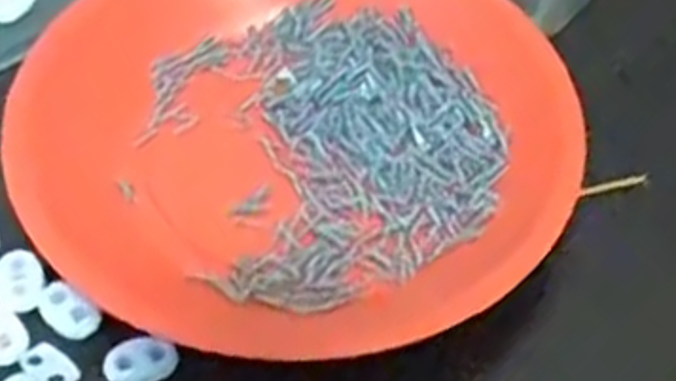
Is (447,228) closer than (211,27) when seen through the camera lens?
Yes

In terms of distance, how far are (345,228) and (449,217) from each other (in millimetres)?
37

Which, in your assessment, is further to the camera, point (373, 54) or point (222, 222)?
point (373, 54)

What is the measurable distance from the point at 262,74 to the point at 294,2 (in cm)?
3.5

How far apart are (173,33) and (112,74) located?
3.1 centimetres

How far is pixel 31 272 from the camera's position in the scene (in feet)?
1.290

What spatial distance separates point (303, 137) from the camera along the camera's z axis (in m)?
0.433

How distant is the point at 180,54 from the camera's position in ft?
1.503

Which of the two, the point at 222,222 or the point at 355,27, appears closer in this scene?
the point at 222,222

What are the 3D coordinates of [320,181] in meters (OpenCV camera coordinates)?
(-0.006, -0.003, 0.422)

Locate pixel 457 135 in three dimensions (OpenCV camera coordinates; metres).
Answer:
(0.044, -0.020, 0.433)

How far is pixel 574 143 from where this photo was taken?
1.356 ft

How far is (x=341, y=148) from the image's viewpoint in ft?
1.410

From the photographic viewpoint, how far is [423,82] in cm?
44.6

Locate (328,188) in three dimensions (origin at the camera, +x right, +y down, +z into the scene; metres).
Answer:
(-0.003, -0.001, 0.420)

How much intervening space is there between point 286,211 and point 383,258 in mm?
39

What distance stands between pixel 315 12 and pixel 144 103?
0.076 m

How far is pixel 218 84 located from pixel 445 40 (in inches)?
3.48

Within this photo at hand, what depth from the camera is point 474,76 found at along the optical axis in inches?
17.60

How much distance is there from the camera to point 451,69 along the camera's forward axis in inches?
17.74

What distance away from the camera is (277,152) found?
431mm
